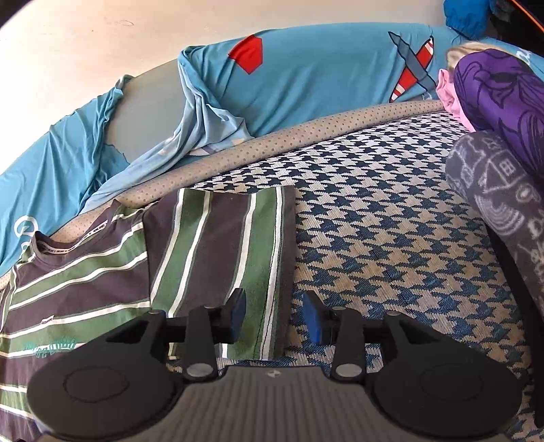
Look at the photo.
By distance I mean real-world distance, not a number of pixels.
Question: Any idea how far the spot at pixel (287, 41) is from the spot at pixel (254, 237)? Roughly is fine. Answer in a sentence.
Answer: The distance is about 299 mm.

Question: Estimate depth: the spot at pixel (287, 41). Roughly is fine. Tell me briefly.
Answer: Roughly 294 mm from the viewpoint.

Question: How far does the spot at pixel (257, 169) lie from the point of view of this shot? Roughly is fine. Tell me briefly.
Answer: About 303 mm from the camera.

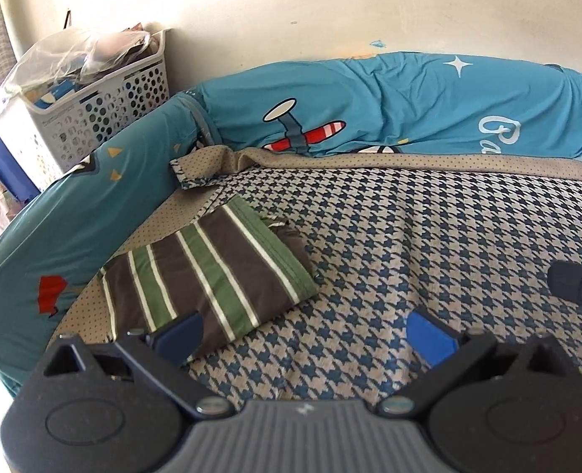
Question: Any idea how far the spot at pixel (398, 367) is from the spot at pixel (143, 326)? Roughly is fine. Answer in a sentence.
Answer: The distance is about 268 mm.

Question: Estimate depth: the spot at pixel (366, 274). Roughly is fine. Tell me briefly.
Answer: Roughly 350 mm from the viewpoint.

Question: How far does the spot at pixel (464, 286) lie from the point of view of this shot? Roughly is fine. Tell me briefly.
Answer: About 302 mm from the camera.

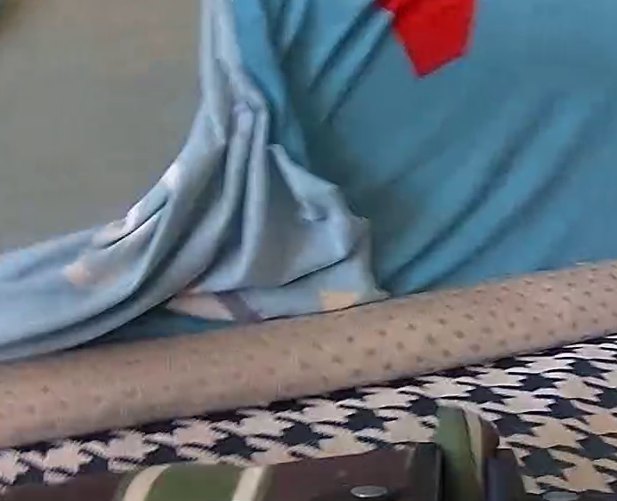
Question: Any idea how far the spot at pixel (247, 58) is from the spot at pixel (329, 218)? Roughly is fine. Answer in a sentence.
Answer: The distance is about 72 mm.

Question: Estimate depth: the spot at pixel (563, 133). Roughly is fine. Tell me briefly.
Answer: Roughly 305 mm from the viewpoint.

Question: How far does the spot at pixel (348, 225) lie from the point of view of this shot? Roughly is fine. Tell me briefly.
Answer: About 261 mm from the camera.

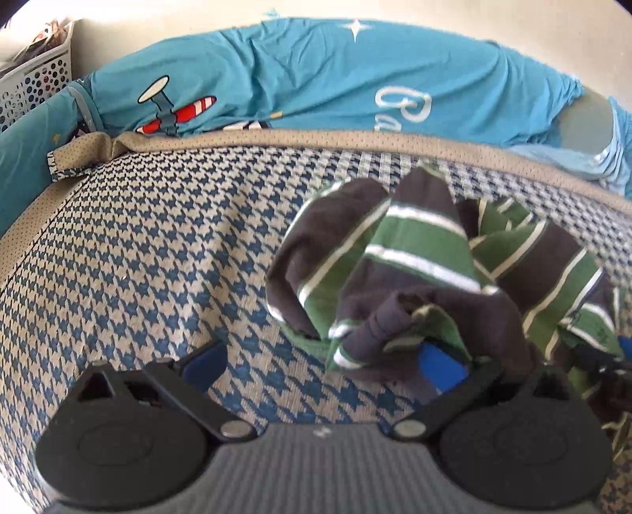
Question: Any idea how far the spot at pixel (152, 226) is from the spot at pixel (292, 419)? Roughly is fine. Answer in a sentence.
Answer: The distance is about 246 mm.

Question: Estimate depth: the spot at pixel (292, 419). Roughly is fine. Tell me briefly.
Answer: Roughly 170 mm from the viewpoint.

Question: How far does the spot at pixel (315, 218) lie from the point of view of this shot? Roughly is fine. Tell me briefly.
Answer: About 223 mm from the camera.

